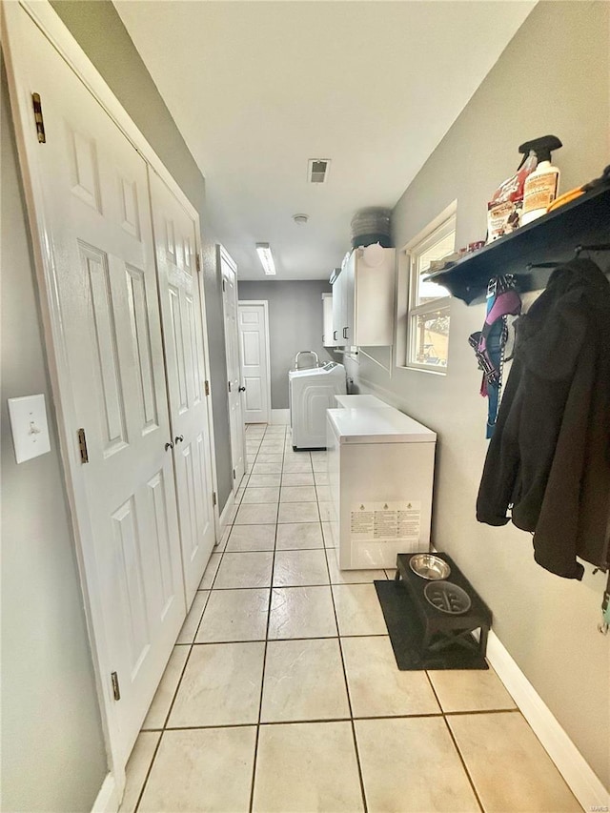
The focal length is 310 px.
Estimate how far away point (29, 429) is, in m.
0.667
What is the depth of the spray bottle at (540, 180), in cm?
89.2
